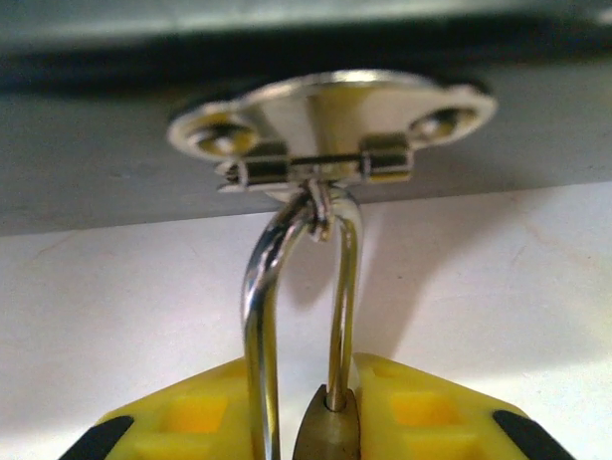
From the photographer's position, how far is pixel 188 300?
10.2 cm

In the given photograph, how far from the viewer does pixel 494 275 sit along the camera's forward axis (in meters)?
0.107

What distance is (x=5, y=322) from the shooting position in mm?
99

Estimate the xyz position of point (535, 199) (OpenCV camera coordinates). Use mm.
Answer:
(65, -9, 110)

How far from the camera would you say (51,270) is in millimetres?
101

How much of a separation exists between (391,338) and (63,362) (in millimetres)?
85

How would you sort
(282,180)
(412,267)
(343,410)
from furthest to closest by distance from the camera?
(412,267) → (343,410) → (282,180)

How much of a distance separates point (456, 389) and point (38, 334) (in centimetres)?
10.0

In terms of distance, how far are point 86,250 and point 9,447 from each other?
0.052 m

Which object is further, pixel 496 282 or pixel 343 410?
pixel 496 282

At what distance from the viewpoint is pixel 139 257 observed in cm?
10.2

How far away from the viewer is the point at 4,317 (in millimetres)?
99

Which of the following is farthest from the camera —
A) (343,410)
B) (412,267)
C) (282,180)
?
(412,267)

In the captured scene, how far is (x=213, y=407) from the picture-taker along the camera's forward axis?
72 mm

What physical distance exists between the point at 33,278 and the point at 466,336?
11.5 centimetres

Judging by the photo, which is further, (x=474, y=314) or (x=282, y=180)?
(x=474, y=314)

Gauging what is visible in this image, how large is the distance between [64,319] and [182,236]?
0.037 meters

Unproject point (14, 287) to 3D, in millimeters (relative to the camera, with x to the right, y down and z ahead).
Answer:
(-75, 15, 100)

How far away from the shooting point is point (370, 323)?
10.5 cm

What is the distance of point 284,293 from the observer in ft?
0.341

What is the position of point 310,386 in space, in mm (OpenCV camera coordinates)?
(1, 41, 103)

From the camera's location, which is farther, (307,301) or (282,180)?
(307,301)

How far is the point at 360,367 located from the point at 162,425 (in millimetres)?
39
